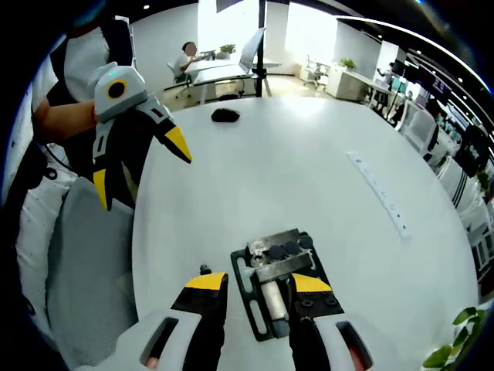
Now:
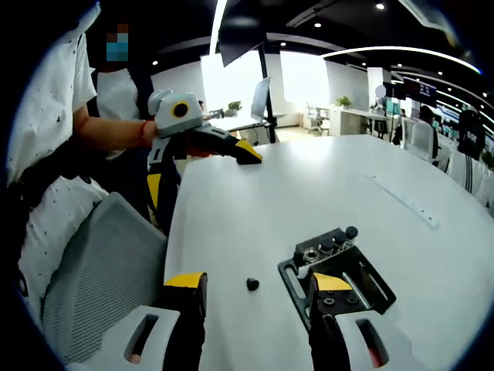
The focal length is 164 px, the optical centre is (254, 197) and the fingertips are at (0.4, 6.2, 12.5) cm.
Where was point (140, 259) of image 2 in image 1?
[111, 242]
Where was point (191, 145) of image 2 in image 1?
[140, 122]
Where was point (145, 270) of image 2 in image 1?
[116, 251]
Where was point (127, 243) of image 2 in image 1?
[97, 228]
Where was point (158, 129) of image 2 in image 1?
[97, 115]
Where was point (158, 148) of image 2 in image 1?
[102, 134]
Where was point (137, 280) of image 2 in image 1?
[110, 263]
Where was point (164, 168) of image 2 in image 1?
[108, 160]
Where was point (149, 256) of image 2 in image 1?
[117, 237]
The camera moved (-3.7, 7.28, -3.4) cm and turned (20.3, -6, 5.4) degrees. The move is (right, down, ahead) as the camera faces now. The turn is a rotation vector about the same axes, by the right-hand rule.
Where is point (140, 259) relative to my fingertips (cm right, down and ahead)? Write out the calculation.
In image 1: (111, 242)
Lens distortion: too large to triangulate
Depth ≈ 23.6 cm
Right of the camera ≈ -21.1 cm
Down from the camera ≈ 11.4 cm
Offset = (right, down, depth) − fingertips = (-21.1, 11.4, 23.6) − (0.4, 6.2, 12.5) = (-21.5, 5.2, 11.1) cm
Between the fingers? no
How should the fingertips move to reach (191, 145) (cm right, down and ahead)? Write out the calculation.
In image 1: (140, 122)
Lens distortion: too large to triangulate
Depth ≈ 27.3 cm
Right of the camera ≈ -11.4 cm
Down from the camera ≈ -9.4 cm
Offset = (right, down, depth) − fingertips = (-11.4, -9.4, 27.3) − (0.4, 6.2, 12.5) = (-11.8, -15.6, 14.8) cm
Between the fingers? no
